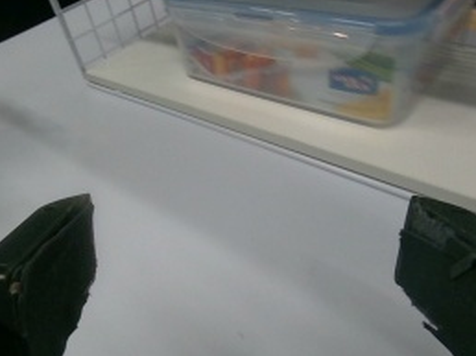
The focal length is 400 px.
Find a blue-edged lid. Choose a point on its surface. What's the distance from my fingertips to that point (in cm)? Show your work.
Where the fingertips would meet: at (237, 224), depth: about 11.2 cm
Blue-edged lid: at (390, 4), depth: about 21.1 cm
Forward = object depth - fingertip depth = 21.1 - 11.2 = 9.9 cm
Right of the fingertips: about 8.9 cm
Down from the fingertips: about -11.0 cm
Distance = sqrt(forward^2 + right^2 + down^2) = sqrt(9.9^2 + 8.9^2 + (-11.0)^2) = 17.3 cm
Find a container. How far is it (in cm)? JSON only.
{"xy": [327, 47], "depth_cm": 22.7}
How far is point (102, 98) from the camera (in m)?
0.373
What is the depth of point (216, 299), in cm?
19.8
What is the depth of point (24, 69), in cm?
46.1
